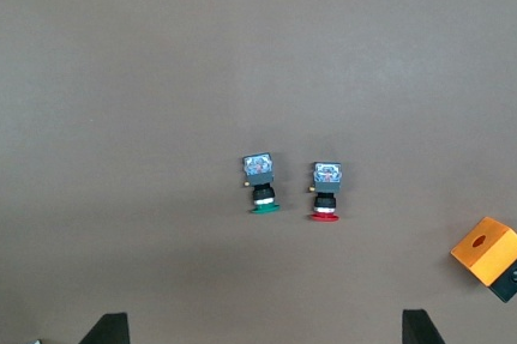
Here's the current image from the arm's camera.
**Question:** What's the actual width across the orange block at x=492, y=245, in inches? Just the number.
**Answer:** 2.8

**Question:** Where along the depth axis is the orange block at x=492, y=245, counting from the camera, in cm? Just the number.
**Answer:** 57.1

